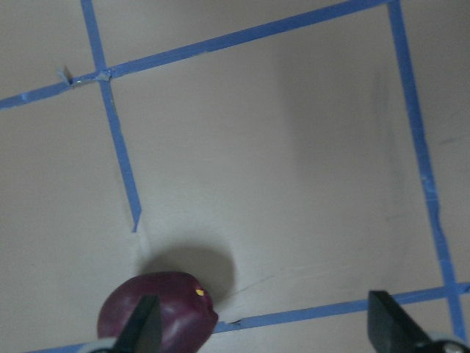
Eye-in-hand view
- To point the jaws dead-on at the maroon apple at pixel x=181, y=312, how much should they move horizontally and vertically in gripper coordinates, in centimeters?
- left by 5.4 centimeters, down by 5.7 centimeters
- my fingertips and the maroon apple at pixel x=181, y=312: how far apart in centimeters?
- 12.3 centimeters
